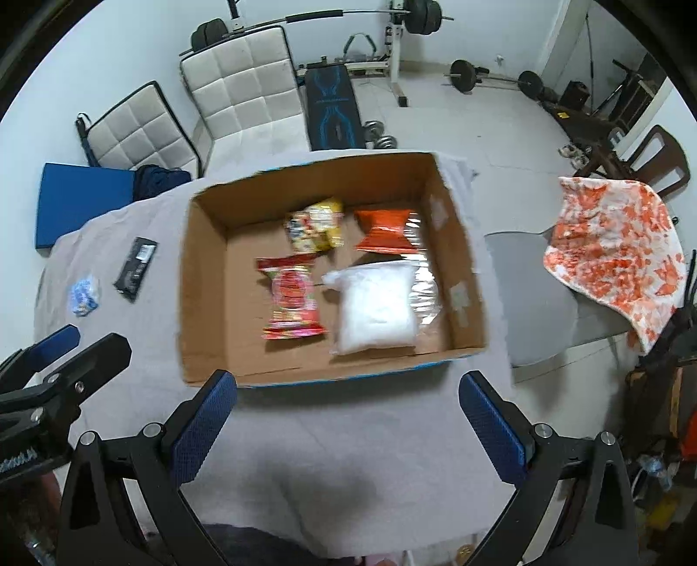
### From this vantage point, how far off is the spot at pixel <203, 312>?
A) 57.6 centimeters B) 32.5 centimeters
B) 32.5 centimeters

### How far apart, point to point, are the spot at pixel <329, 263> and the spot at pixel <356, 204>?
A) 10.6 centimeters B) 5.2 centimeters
A) 10.6 centimeters

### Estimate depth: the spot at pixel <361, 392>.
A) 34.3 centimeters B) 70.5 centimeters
A) 34.3 centimeters

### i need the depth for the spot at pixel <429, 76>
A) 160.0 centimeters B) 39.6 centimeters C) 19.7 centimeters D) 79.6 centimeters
A) 160.0 centimeters

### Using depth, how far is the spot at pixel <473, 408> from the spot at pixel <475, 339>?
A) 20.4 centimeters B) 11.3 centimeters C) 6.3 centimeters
A) 20.4 centimeters

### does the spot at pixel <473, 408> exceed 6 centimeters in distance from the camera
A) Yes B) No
A) Yes

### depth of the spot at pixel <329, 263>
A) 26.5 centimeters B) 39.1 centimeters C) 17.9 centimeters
B) 39.1 centimeters

